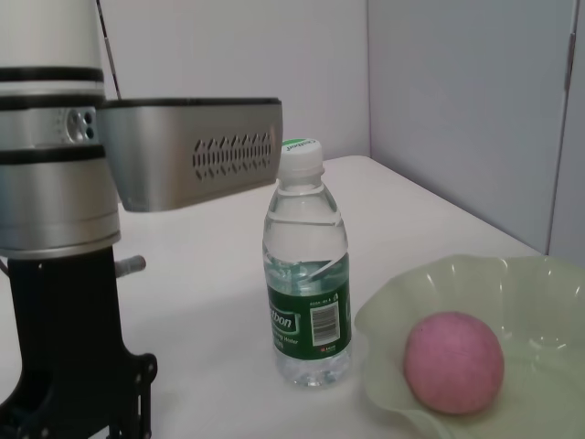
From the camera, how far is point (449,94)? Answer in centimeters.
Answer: 66.4 cm
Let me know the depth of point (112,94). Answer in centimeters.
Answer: 74.0 cm
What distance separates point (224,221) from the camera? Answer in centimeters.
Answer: 69.6 cm
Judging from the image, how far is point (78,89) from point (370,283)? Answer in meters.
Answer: 0.359 m
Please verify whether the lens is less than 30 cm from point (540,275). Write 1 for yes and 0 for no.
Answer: 0
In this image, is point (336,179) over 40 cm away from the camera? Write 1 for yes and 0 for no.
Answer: 1
